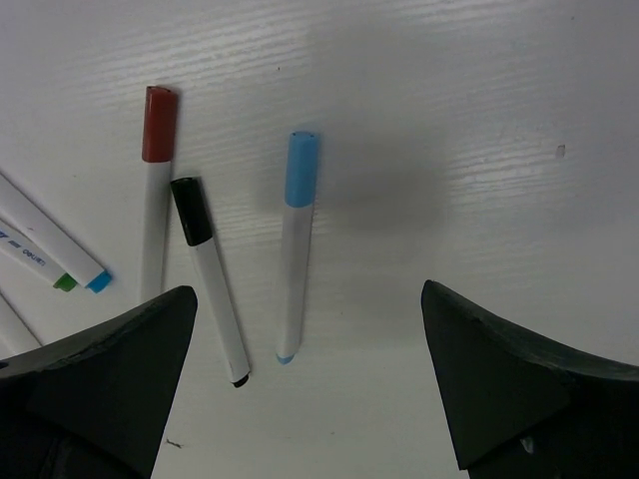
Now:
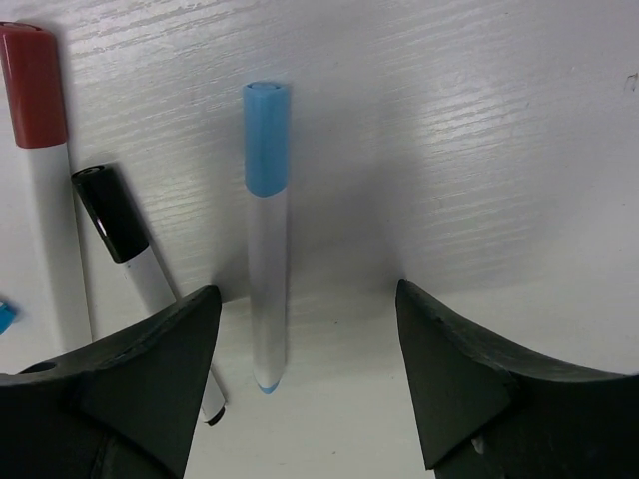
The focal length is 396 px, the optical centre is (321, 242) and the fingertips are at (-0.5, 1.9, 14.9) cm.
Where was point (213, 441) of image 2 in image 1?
[236, 404]
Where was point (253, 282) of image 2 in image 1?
[280, 271]
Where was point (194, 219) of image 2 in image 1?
[245, 220]
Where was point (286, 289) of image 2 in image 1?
[306, 280]
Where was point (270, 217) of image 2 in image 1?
[298, 222]
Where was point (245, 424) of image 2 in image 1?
[263, 392]
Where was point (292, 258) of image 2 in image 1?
[312, 256]
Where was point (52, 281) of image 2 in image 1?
[141, 255]
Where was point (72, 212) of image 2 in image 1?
[165, 206]
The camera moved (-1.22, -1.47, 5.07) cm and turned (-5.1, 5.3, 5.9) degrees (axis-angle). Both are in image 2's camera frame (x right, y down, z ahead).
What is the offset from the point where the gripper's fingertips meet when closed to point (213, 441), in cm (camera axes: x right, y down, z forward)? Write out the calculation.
In image 1: (236, 404)
Lens distortion: small
Corrected for the turn = (236, 404) rotated by (5.1, -5.3, -5.9) degrees = (216, 377)
Disparity in y = 377 - 441 = -64 px
Pixels from centre = 377 - 242 = 135 px
Depth = (focal length × move down - pixels from centre × move ahead) / disparity = (396 × (-1.47) - 135 × 5.07) / (-64) = (-582.12 - 684.45) / (-64) = -1266.57 / (-64) = 19.8 cm
Right of the camera ≈ -5.5 cm
Down from the camera ≈ 10.1 cm
From the fingertips = (right, down, depth) - fingertips = (-5.5, 10.1, 19.8) - (-0.5, 1.9, 14.9) = (-5.0, 8.2, 4.9) cm
Between the fingers? no
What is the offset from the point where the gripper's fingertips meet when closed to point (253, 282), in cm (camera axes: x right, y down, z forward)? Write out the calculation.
In image 1: (280, 271)
Lens distortion: small
Corrected for the turn = (280, 271) rotated by (5.1, -5.3, -5.9) degrees = (244, 242)
Disparity in y = 242 - 282 = -40 px
Pixels from centre = 242 - 242 = 0 px
Depth = (focal length × move down - pixels from centre × move ahead) / disparity = (396 × (-1.47) - 0 × 5.07) / (-40) = (-582.12 - 0) / (-40) = -582.12 / (-40) = 14.6 cm
Right of the camera = (x - centre x) × depth / focal length = (253 - 321) × 14.6 / 396 = -2.5 cm
Down from the camera = (y - centre y) × depth / focal length = (282 - 242) × 14.6 / 396 = 1.5 cm
From the fingertips = (right, down, depth) - fingertips = (-2.5, 1.5, 14.6) - (-0.5, 1.9, 14.9) = (-2.0, -0.4, -0.3) cm
Between the fingers? yes
